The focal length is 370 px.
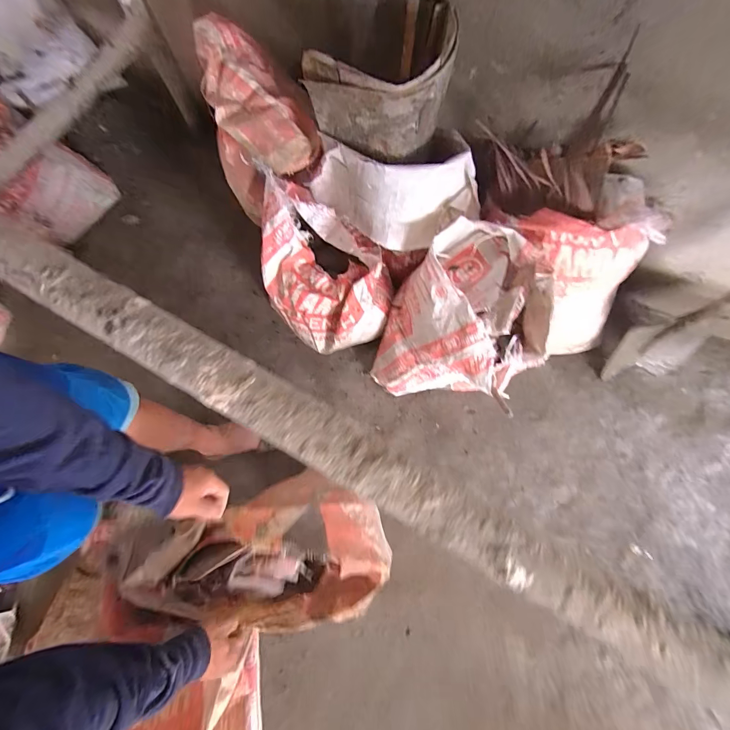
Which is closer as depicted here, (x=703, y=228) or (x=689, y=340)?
(x=703, y=228)

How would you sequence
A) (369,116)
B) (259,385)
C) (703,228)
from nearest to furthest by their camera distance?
(259,385) < (369,116) < (703,228)

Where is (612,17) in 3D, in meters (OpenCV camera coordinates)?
(0.350, -0.491, 0.518)

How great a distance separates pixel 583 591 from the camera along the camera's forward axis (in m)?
0.266

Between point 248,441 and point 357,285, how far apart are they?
1.638ft

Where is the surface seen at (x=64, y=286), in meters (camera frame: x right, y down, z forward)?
(-0.252, -0.066, 0.308)

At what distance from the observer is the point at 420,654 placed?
0.903 m

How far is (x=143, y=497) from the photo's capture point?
42.9cm

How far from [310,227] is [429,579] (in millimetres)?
901

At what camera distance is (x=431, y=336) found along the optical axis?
0.758m

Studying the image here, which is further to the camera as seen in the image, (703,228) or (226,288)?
(226,288)

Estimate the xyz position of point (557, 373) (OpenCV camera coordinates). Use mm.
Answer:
(535, 25, 1021)

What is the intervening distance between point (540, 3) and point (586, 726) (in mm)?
1459

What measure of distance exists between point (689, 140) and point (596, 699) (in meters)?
1.217

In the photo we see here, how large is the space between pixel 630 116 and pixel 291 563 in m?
0.955

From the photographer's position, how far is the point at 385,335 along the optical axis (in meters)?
0.944

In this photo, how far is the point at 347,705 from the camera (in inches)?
34.74

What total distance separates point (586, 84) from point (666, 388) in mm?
818

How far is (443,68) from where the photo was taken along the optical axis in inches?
22.01

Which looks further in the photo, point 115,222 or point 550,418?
point 115,222

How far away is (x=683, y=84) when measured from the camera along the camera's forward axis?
1.823 feet

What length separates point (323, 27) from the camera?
77.1cm

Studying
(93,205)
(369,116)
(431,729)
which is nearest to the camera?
(369,116)
